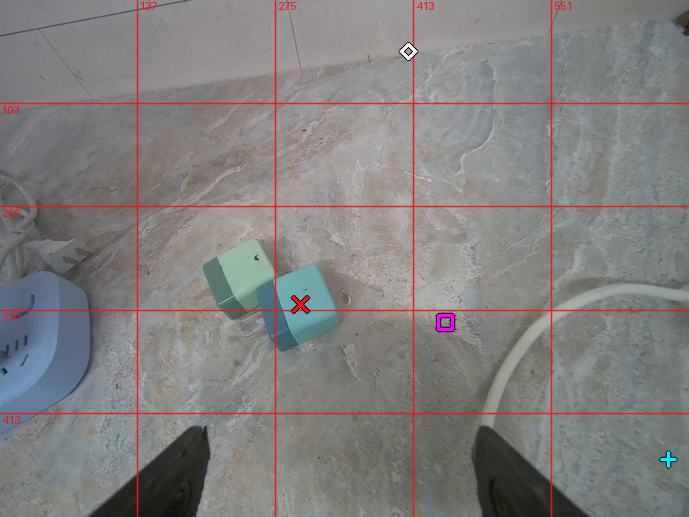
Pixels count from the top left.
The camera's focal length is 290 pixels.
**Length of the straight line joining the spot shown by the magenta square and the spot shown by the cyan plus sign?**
approx. 0.121 metres

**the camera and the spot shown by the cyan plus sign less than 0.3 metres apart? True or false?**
true

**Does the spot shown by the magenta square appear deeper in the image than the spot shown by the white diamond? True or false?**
false

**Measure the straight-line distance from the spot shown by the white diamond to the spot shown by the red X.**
approx. 0.368 metres

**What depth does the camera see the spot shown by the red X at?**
approx. 0.185 metres

